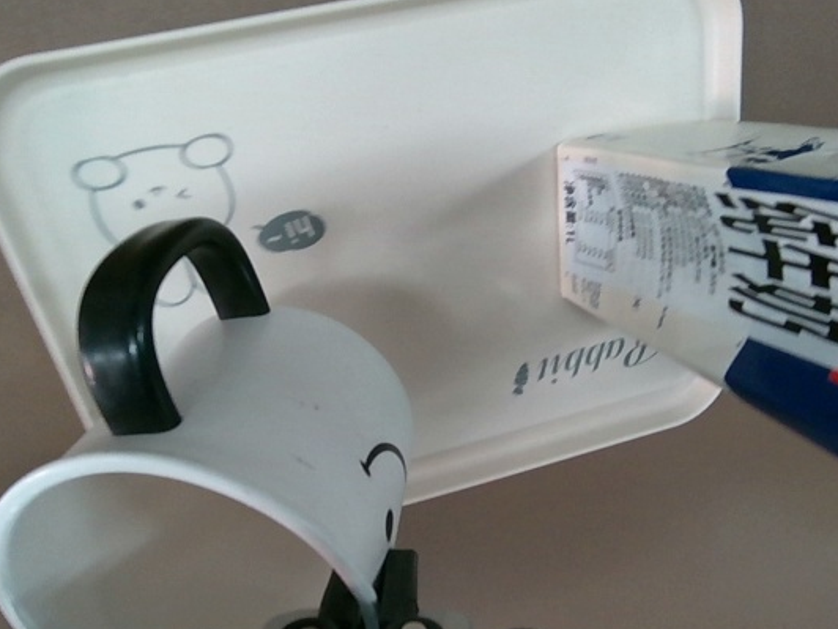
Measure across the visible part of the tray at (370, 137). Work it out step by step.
Real size ≈ 22.2 cm
Edges: (337, 4), (422, 496)
Size in pixels = sqrt((422 - 337)^2 + (496 - 4)^2) = 499 px
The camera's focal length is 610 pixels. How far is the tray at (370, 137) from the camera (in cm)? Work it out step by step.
Distance = focal length * real size / size in pixels = 610 * 22.2 / 499 = 27.1 cm
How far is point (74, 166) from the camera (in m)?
0.229
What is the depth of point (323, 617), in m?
0.124
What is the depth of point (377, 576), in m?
0.140
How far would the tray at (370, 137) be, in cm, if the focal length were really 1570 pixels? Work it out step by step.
Distance = focal length * real size / size in pixels = 1570 * 22.2 / 499 = 69.8 cm
